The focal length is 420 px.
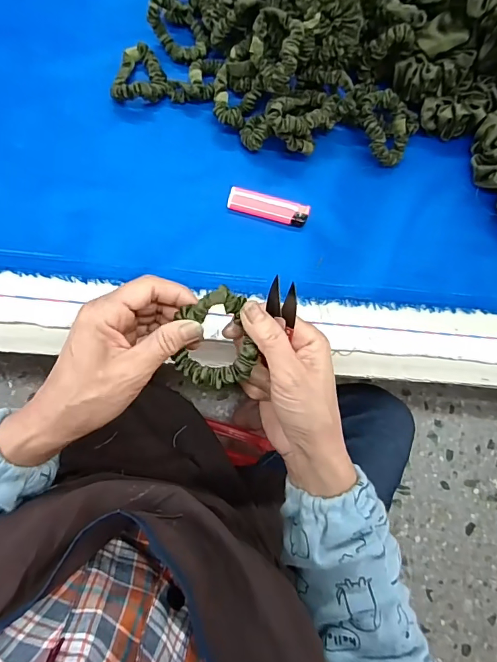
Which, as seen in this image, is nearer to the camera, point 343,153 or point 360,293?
point 360,293

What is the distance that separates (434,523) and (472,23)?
1.139 metres

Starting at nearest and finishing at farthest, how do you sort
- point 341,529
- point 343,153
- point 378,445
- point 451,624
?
point 341,529 < point 343,153 < point 378,445 < point 451,624

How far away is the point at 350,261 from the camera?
42.0 cm

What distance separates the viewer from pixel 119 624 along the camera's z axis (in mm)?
216

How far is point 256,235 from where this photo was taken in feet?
1.397

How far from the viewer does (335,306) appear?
0.409 meters

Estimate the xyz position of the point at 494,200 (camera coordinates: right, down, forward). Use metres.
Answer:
(0.260, -0.139, 0.450)

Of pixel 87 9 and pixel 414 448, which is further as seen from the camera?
pixel 414 448

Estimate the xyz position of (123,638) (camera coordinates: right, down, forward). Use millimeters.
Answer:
(-63, 154, 212)

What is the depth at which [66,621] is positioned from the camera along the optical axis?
0.678 ft

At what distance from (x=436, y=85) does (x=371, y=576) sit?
47.0 centimetres

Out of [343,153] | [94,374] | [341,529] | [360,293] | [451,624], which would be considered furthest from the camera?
[451,624]

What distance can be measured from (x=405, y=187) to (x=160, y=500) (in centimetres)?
39.4

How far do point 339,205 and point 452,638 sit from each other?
1.229 meters

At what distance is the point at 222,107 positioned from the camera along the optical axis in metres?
0.424

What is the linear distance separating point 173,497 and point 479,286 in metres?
0.357

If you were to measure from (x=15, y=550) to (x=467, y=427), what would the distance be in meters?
1.251

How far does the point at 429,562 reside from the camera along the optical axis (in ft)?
3.726

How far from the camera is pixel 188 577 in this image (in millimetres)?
232

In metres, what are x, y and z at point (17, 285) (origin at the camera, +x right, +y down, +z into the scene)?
(-0.212, -0.042, 0.382)

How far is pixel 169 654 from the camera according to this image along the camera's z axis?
0.214 m

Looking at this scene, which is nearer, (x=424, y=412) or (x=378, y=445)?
(x=378, y=445)
